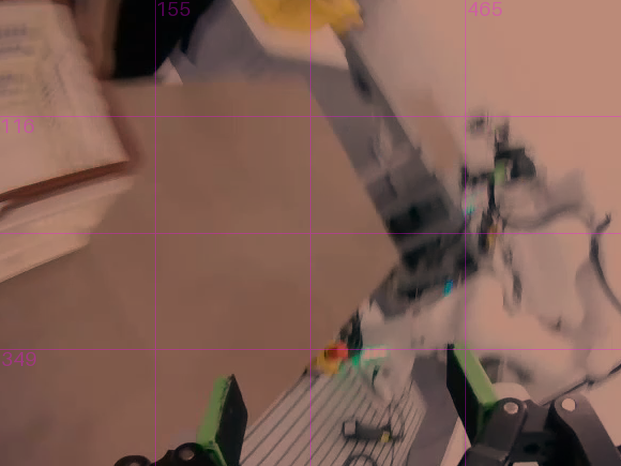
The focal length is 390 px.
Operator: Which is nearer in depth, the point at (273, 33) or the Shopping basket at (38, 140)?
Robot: the Shopping basket at (38, 140)
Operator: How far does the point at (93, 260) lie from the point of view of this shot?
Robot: 45.6cm
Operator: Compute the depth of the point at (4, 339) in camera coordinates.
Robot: 32.8cm
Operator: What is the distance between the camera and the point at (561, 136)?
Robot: 338.3cm
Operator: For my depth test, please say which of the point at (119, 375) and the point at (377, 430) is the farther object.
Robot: the point at (377, 430)
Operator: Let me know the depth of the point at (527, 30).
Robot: 320.0cm
